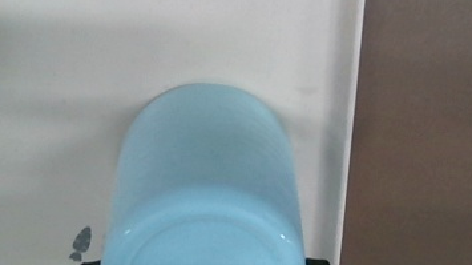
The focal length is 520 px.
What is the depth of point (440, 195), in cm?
23.0
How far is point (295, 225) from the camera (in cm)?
14.6
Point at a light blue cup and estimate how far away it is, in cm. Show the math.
Location: (202, 263)
Endpoints: (109, 227), (301, 227)
Size in pixels = 301 − 109 = 192 px
Real size ≈ 5.3 cm
Distance = focal length × real size ÷ size in pixels = 520 × 5.3 ÷ 192 = 14.4 cm
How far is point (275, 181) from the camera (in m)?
0.155
